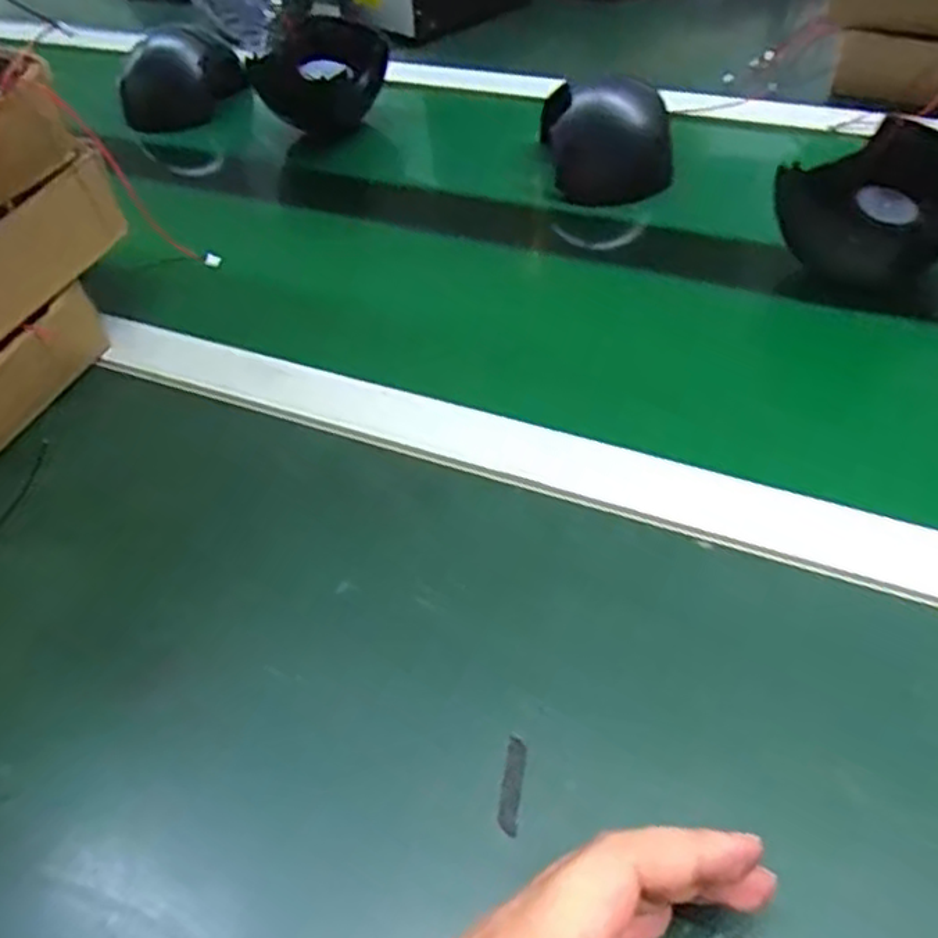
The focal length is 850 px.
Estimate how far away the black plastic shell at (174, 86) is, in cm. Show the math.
Edges: (119, 81), (247, 81)
True size ≈ 12.4 cm
Apparent size = 247 − 119 = 128 px
Depth = focal length × true size ÷ apparent size = 850 × 12.4 ÷ 128 = 82.3 cm
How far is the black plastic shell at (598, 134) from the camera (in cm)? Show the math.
Edges: (540, 142), (672, 142)
True size ≈ 10.2 cm
Apparent size = 672 − 540 = 132 px
Depth = focal length × true size ÷ apparent size = 850 × 10.2 ÷ 132 = 65.7 cm
